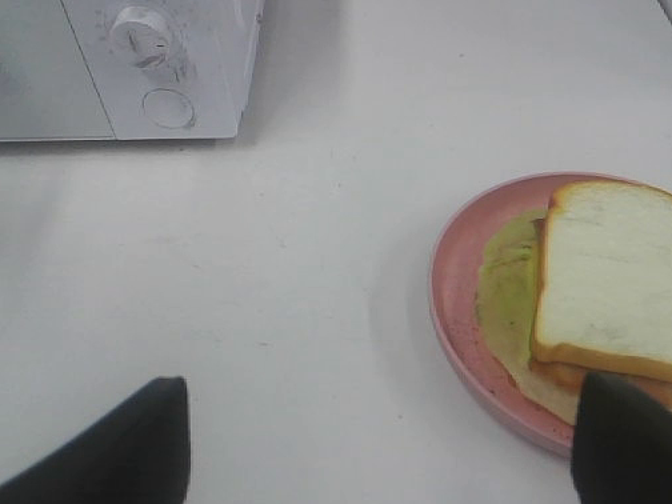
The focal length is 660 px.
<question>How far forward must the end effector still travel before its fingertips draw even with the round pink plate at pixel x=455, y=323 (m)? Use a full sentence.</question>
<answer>The approach-axis offset between the TCP and the round pink plate at pixel x=455, y=323 is 0.272 meters.</answer>
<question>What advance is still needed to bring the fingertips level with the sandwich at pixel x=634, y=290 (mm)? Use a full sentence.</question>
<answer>The sandwich at pixel x=634, y=290 lies ahead of the gripper tips, along the gripper axis, by 243 millimeters.</answer>
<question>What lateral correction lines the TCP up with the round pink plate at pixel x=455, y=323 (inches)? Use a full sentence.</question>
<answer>The side offset from the fingertips to the round pink plate at pixel x=455, y=323 works out to 2.0 inches to the right.</answer>
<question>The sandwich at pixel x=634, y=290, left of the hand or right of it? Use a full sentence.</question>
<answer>The sandwich at pixel x=634, y=290 is positioned to the gripper's right.</answer>
